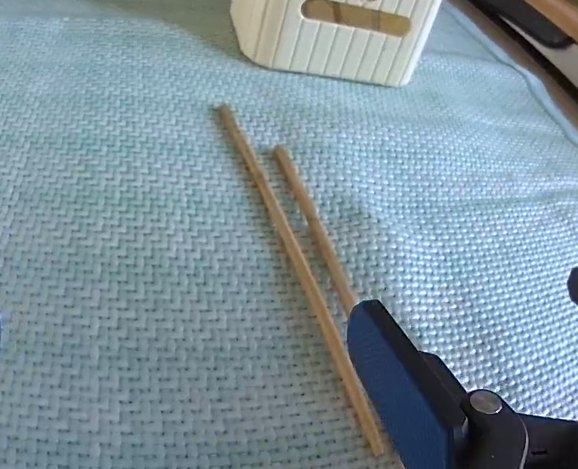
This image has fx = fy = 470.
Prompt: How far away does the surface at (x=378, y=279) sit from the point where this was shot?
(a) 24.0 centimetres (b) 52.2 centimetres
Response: a

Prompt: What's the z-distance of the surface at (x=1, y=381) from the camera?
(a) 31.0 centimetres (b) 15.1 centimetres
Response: b

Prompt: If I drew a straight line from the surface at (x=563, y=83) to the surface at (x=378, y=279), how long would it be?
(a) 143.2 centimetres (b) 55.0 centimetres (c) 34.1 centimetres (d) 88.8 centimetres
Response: b

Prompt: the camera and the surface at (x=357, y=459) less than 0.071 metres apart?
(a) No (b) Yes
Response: a

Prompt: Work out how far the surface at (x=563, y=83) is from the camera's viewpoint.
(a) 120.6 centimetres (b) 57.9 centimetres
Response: b

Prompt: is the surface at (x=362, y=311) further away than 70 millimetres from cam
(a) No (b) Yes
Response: b

